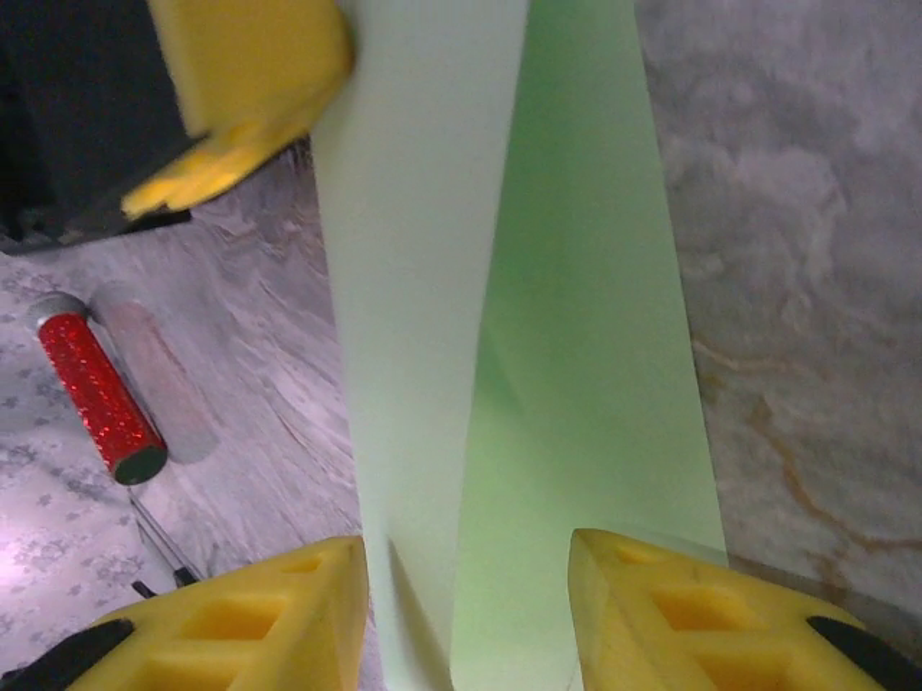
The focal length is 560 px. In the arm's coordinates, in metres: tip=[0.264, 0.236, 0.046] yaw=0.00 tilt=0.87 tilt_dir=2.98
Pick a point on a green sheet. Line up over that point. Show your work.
Green sheet: at (526, 409)
Where the gripper would land: (577, 493)
Error right in the image ≈ -0.013 m
Error up in the image ≈ 0.014 m
Image right, in the arm's axes = (cos(yaw), sin(yaw)) = (cos(0.00), sin(0.00)) = (1.000, 0.000)
Image up, in the arm's axes = (-sin(yaw), cos(yaw)) = (0.000, 1.000)
Move = error right × image right + error up × image up = -0.013 × (1.000, 0.000) + 0.014 × (0.000, 1.000) = (-0.013, 0.014) m
Goal = tip + move = (0.264, 0.236) + (-0.013, 0.014) = (0.251, 0.250) m
Length of the move = √((-0.013)² + 0.014²) = 0.019 m
Lined up before the move (within 0.02 m)? 0.019 < 0.02, so yes
